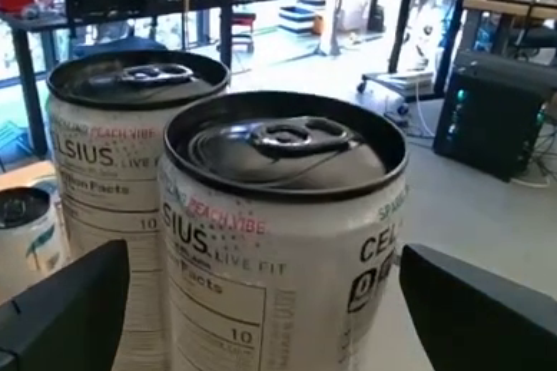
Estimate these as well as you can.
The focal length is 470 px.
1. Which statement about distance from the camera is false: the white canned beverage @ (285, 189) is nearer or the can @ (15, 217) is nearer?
The can is nearer
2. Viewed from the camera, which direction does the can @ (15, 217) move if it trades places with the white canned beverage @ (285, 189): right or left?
Right
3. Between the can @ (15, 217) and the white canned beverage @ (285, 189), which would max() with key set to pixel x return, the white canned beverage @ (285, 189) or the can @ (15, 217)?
The white canned beverage
